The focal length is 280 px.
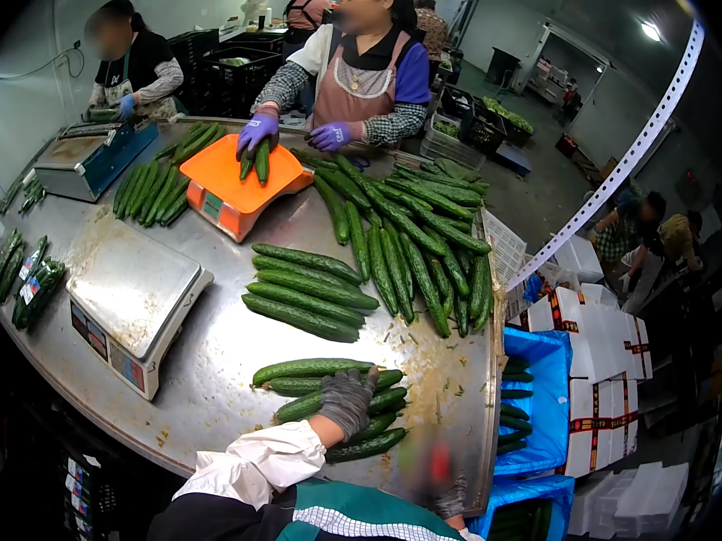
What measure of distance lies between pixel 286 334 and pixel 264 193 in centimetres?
31.9

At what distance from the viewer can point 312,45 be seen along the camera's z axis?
0.662m

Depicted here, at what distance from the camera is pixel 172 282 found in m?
0.443

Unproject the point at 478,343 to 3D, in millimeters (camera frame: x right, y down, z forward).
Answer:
(291, 181, 629)

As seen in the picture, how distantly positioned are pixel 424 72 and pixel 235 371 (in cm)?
95.4

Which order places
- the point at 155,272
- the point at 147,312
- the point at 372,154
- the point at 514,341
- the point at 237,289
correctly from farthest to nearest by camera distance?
the point at 372,154 > the point at 514,341 > the point at 237,289 > the point at 155,272 > the point at 147,312

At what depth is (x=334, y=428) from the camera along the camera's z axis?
0.364 m

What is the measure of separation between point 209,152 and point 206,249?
262mm

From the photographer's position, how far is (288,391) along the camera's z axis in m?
0.477

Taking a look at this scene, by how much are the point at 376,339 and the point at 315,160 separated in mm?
574

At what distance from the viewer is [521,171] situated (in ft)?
8.626

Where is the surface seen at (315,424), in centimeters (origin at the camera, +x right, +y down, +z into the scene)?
(-6.7, 23.0, 36.4)

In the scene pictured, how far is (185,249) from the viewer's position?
60.9 cm

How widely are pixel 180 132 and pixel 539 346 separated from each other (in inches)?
61.61

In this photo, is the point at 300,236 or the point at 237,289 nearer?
the point at 237,289

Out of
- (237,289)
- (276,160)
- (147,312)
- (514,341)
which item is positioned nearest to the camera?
(147,312)

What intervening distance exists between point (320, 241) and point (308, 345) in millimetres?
272

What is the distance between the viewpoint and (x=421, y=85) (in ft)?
2.336

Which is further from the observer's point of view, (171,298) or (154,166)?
(154,166)

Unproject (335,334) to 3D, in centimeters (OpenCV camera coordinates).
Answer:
(-5.2, 13.1, 55.2)

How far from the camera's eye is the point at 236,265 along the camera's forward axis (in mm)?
617

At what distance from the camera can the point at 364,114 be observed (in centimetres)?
79.0

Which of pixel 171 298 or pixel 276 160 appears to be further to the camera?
pixel 276 160
